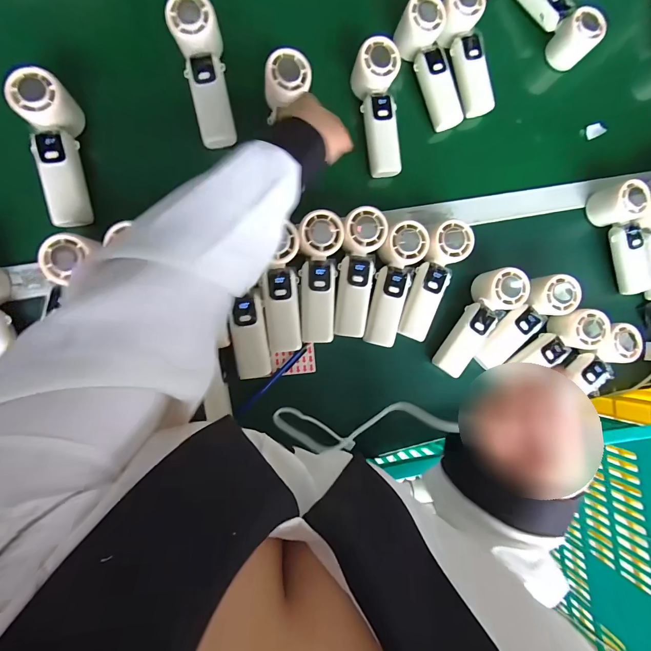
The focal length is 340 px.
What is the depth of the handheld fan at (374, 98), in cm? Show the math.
Edge pixels: (376, 35), (375, 178)
Real size ~ 20.1 cm
Size in the image = sqrt((376 - 375)**2 + (178 - 35)**2) = 143 px
Distance from the camera = focal length * real size / size in the image = 340 * 20.1 / 143 = 47.8 cm
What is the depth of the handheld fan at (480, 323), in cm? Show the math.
Edge pixels: (518, 269), (434, 365)
Real size ~ 18.0 cm
Size in the image = sqrt((518 - 434)**2 + (365 - 269)**2) = 128 px
Distance from the camera = focal length * real size / size in the image = 340 * 18.0 / 128 = 47.8 cm
